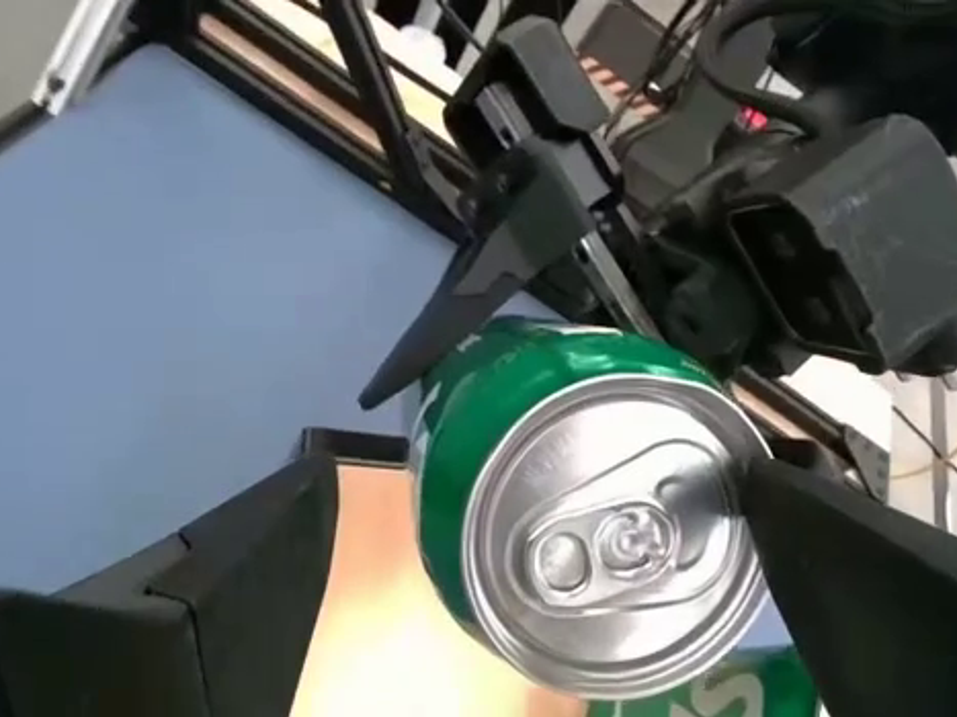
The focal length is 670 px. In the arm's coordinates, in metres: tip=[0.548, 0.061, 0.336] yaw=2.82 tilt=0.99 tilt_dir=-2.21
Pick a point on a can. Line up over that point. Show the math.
Can: pixel (585, 443)
Where the gripper would land: (527, 507)
Offset right in the image ≈ 0.008 m
Offset up in the image ≈ 0.011 m
Image right, in the arm's axes = (cos(yaw), sin(yaw)) = (cos(2.82), sin(2.82)) = (-0.949, 0.316)
Image up, in the arm's axes = (-sin(yaw), cos(yaw)) = (-0.316, -0.949)
Move = offset right × image right + offset up × image up = 0.008 × (-0.949, 0.316) + 0.011 × (-0.316, -0.949) = (-0.011, -0.008) m
Target = tip + move = (0.548, 0.061) + (-0.011, -0.008) = (0.537, 0.053) m
Distance to move = √((-0.011)² + (-0.008)²) = 0.014 m
Lined up before the move (within 0.02 m)? 0.014 < 0.02, so yes
